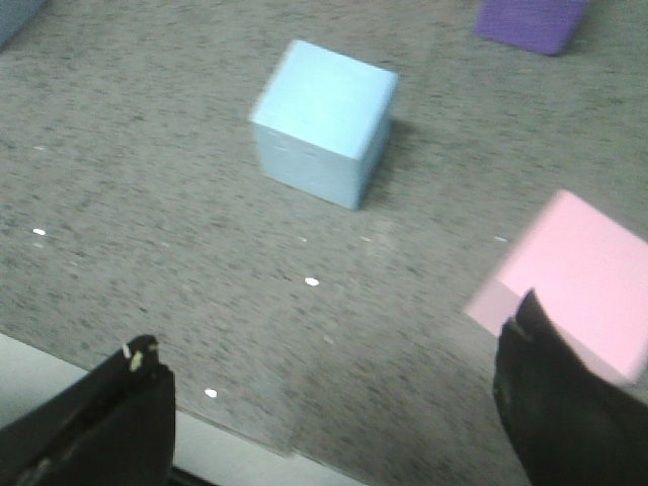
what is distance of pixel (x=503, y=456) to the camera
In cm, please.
It's 24.7 centimeters away.
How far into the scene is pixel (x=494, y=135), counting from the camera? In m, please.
The camera is 0.320 meters from pixel (x=494, y=135).
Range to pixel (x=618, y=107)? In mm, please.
Around 328 millimeters.
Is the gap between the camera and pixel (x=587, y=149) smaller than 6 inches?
no
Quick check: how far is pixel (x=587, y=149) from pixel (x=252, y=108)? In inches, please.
Straight line: 8.5 inches.
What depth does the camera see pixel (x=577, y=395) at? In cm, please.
It's roughly 8.3 centimeters from the lens.
